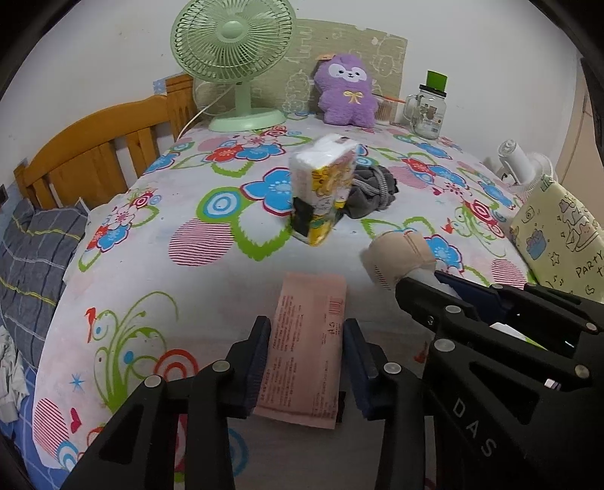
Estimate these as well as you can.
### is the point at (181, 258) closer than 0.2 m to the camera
yes

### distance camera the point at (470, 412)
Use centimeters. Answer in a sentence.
From the lens, the point at (470, 412) is about 3.6 cm away.

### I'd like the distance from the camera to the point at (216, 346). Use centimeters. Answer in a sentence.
From the viewpoint of this photo, the point at (216, 346) is 11.8 cm away.

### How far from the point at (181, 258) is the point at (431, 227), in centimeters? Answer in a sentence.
The actual distance between the point at (431, 227) and the point at (181, 258) is close to 22.5 cm.

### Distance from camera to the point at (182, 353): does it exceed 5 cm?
yes

